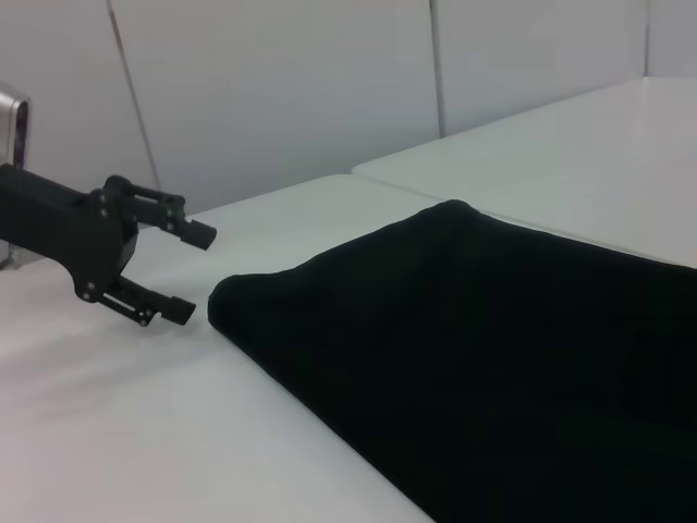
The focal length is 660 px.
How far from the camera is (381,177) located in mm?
809

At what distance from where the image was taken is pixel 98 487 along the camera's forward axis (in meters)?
0.343

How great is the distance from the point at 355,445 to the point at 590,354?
0.147 m

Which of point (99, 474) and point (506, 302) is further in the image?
point (506, 302)

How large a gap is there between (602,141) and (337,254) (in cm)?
41.8

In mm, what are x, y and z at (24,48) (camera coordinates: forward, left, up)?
(718, 357, 232)

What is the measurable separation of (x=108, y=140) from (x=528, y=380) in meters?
0.605

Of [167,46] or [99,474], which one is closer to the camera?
[99,474]

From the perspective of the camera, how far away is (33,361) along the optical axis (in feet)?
1.608

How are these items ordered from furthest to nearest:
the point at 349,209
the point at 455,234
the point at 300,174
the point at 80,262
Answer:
the point at 300,174
the point at 349,209
the point at 455,234
the point at 80,262

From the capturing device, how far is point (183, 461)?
13.78 inches

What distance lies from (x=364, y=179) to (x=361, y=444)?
0.513m

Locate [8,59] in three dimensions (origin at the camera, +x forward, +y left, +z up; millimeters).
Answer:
(713, 372, 218)

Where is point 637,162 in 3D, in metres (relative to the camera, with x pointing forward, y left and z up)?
(0.706, -0.299, 0.106)

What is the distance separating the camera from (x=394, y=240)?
1.916ft

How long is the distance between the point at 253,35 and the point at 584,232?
0.479 metres

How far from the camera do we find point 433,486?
0.992 feet

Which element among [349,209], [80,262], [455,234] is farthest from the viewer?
[349,209]

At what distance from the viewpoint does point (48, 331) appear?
535 mm

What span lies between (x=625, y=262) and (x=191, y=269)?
373 mm

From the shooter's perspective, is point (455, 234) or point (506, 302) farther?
point (455, 234)

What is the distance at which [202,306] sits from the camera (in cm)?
53.3

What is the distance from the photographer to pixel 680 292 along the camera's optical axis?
43.3cm
